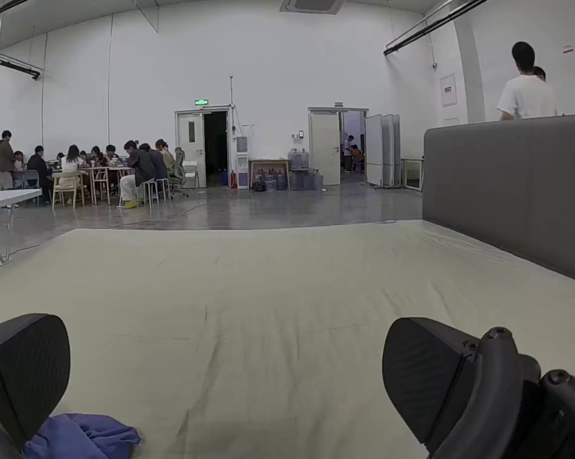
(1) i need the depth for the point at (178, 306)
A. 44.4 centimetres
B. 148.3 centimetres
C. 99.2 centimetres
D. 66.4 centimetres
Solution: D
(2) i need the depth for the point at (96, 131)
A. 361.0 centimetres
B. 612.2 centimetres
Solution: B
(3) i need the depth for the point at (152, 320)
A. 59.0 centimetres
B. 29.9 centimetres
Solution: A
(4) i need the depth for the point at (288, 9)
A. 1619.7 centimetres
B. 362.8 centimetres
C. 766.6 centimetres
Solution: B
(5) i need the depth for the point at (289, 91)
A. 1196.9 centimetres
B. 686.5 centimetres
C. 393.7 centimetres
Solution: B
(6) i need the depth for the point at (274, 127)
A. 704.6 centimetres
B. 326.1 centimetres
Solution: A
